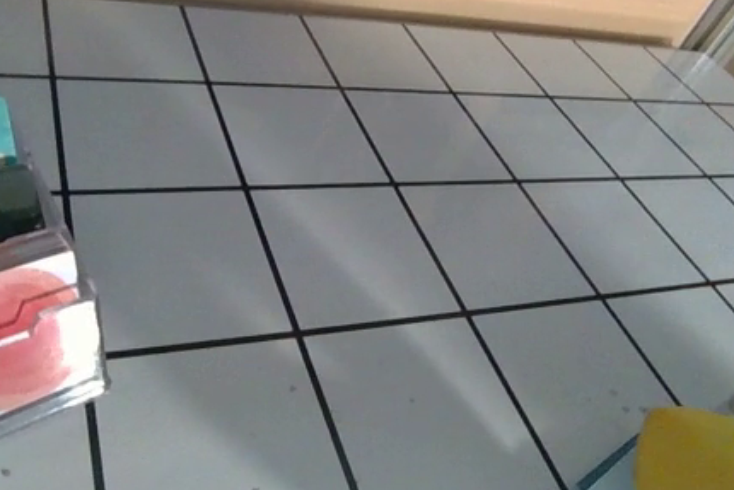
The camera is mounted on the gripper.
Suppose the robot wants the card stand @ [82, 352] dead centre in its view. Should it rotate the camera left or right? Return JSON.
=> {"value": "left"}
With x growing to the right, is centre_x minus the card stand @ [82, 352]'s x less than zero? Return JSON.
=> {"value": "no"}
